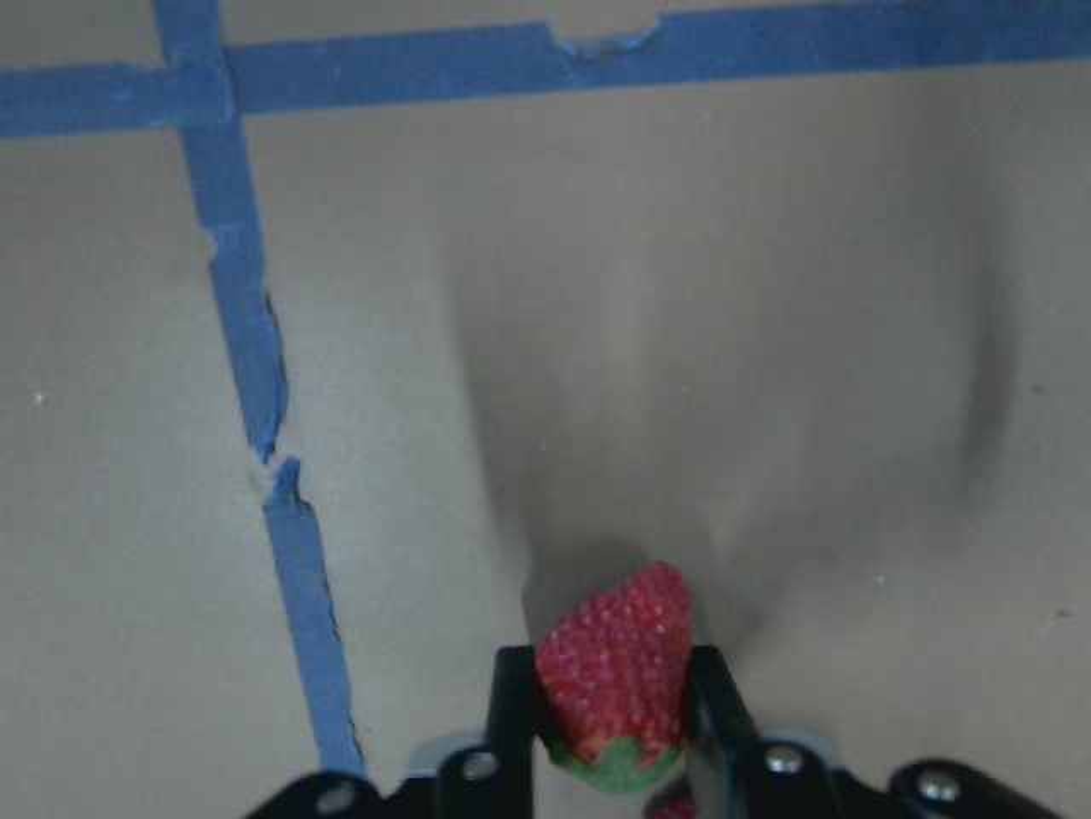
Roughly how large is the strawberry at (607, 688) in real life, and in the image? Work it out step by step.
Actual size ≈ 3.2 cm
Endpoints: (600, 760), (620, 582)
Apparent size = √((620 - 600)² + (760 - 582)²) = 179 px
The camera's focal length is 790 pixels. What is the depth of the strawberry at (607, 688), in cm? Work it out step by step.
Depth = focal length · actual size / apparent size = 790 · 3.2 / 179 = 14.1 cm
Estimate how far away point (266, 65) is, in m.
0.121
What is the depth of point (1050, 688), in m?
0.166
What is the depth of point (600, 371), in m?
0.139
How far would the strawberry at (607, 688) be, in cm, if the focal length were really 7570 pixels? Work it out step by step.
Depth = focal length · actual size / apparent size = 7570 · 3.2 / 179 = 135.3 cm
